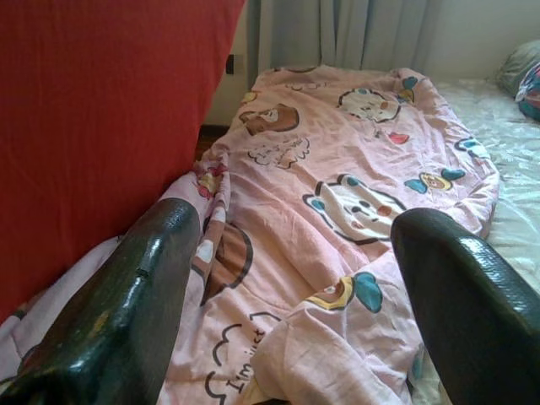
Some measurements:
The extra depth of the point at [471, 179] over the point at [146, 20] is 14.3 inches.
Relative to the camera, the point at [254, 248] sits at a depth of 21.5 inches.
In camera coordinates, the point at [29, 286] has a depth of 15.8 inches.
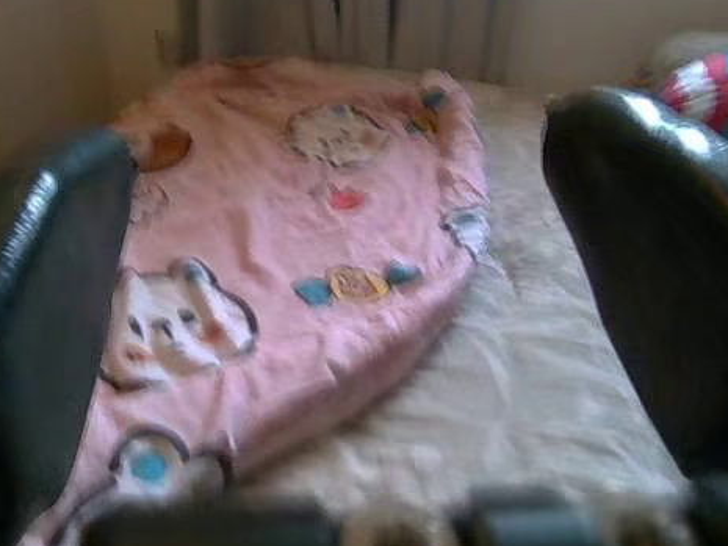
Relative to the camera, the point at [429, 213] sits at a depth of 33.6 inches.
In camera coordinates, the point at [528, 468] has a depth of 21.7 inches.
